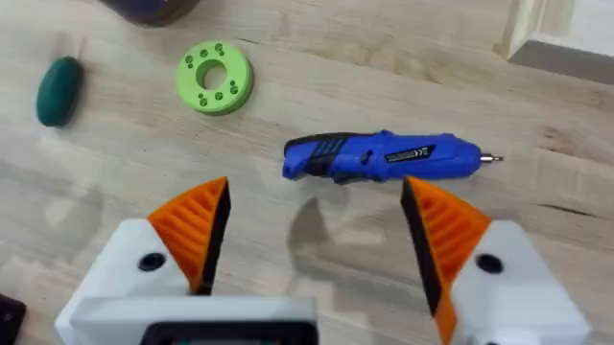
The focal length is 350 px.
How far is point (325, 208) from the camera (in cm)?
39.5
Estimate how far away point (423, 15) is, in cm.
41.4
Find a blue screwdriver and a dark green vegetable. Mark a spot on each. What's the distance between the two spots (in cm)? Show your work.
Blue screwdriver: at (348, 157), depth ~ 36.0 cm
Dark green vegetable: at (62, 80), depth ~ 42.3 cm
Difference in the image plane ~ 35.1 cm
Depth difference = 42.3 - 36.0 = 6.3 cm
Straight-line distance = sqrt(difference in the image plane**2 + depth difference**2) = sqrt(35.1**2 + 6.3**2) = 35.7 cm
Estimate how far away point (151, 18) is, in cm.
43.5
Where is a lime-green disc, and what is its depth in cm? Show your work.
Location: (212, 54)
Opposite edges: (177, 78), (252, 78)
Apparent size = 252 - 177 = 75 px
Real size ~ 9.0 cm
Distance = focal length * real size / apparent size = 350 * 9.0 / 75 = 42.0 cm
